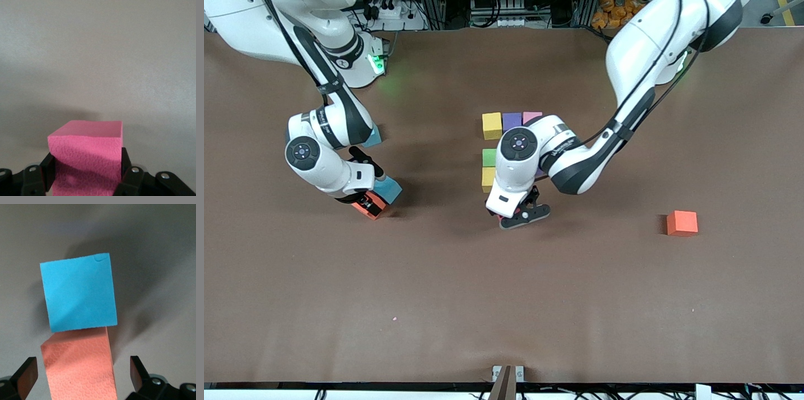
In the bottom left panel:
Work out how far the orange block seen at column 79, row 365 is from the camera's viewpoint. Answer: 13.5cm
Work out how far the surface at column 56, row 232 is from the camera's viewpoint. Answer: 18.3cm
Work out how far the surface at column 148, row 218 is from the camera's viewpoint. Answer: 18.0cm
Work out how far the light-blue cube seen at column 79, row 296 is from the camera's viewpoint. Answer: 13.1cm
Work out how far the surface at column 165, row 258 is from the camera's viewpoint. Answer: 18.3cm
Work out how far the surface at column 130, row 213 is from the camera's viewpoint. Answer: 17.9cm
